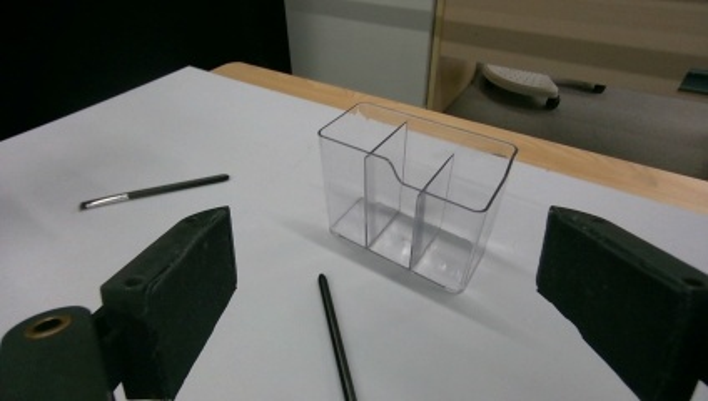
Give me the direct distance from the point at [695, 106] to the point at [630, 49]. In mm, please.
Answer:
About 949 mm.
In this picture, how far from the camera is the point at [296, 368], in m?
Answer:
About 0.23 m.
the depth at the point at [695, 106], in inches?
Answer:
About 67 in.
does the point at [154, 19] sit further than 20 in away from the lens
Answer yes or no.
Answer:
Yes.
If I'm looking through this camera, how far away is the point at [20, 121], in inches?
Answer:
About 36 in.
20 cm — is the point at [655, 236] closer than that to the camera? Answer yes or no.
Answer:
No.
